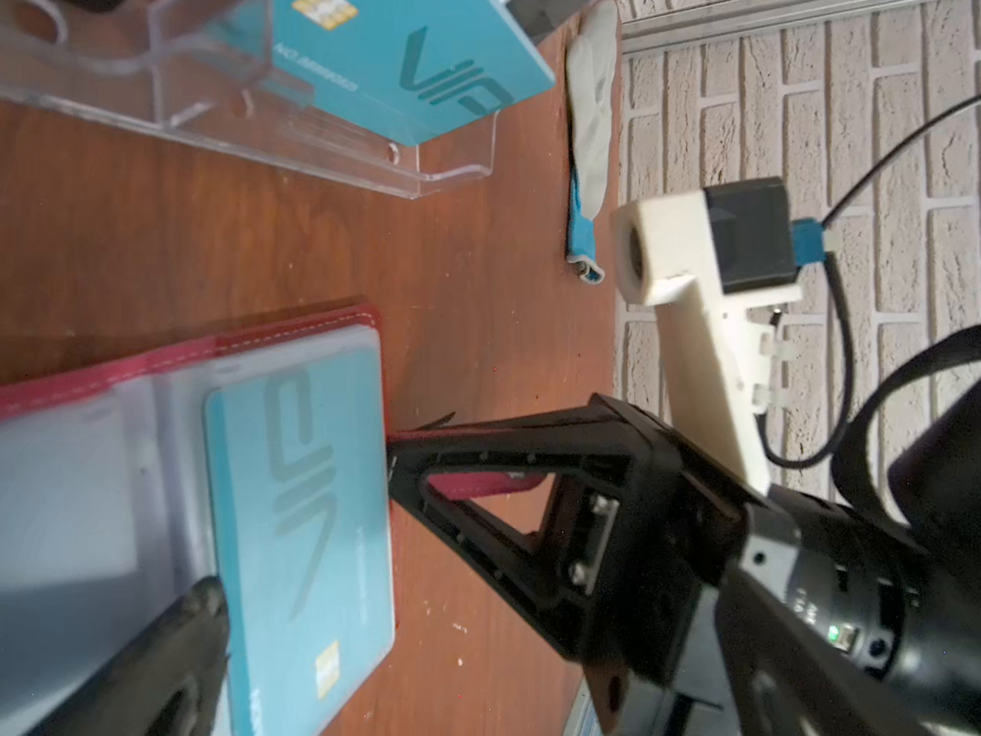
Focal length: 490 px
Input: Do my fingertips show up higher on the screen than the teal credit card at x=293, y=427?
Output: no
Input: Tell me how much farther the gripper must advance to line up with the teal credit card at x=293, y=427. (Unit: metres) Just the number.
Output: 0.033
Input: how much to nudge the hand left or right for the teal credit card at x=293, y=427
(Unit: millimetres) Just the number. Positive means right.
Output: -42
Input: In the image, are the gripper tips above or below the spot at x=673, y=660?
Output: above
